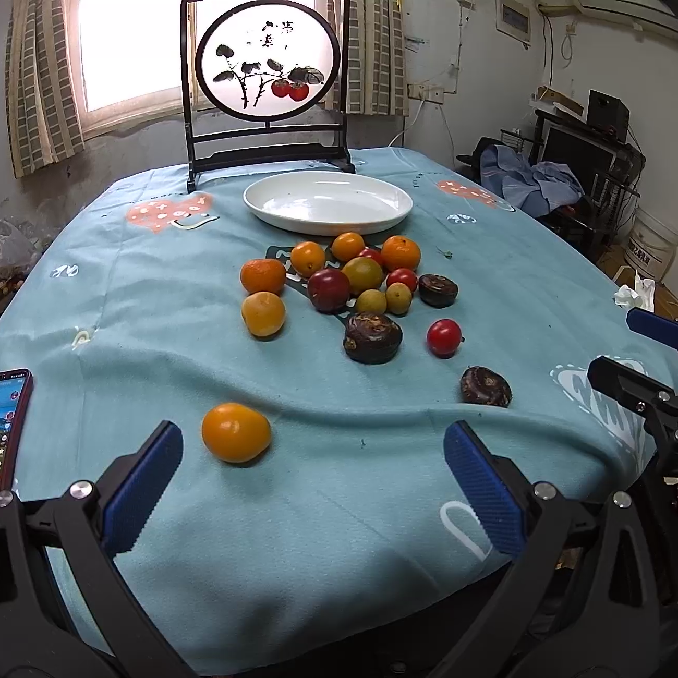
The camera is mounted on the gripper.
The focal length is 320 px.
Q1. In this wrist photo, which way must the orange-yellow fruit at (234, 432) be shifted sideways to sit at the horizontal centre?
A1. right

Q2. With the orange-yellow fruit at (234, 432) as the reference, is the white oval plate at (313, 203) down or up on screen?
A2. up

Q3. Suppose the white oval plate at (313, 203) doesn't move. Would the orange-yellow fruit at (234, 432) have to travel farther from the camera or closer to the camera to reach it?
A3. farther

